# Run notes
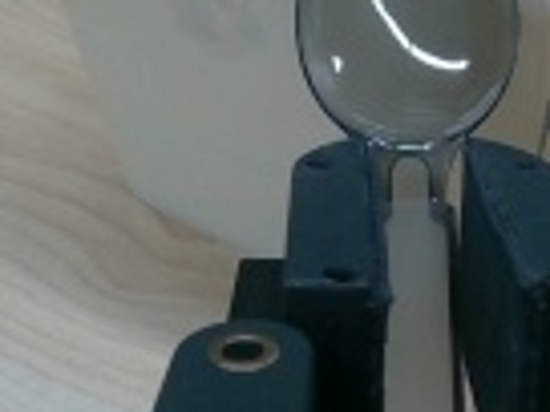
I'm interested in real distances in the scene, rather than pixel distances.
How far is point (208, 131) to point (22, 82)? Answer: around 0.152 m
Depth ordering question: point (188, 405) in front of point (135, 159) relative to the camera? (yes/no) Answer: yes
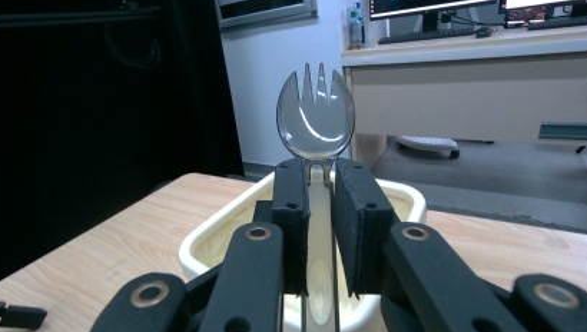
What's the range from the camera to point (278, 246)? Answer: around 0.066 m
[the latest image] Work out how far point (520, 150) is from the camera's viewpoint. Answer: around 1.896 m
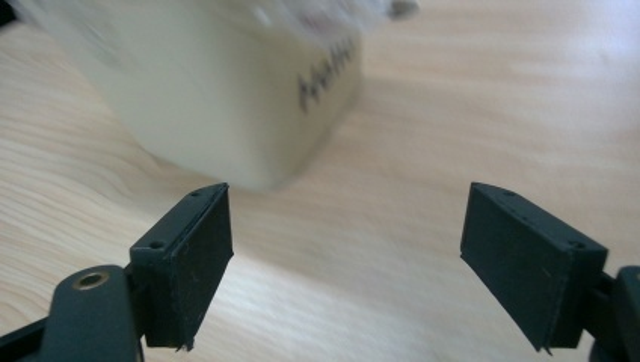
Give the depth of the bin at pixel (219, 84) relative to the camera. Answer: around 0.143 m
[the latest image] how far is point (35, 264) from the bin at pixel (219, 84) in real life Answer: around 0.163 m
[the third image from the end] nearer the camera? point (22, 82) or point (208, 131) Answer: point (208, 131)
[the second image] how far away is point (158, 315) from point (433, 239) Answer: around 0.056 m
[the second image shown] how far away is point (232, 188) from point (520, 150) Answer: around 1.971 m
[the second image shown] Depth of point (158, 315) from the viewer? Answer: around 0.050 m
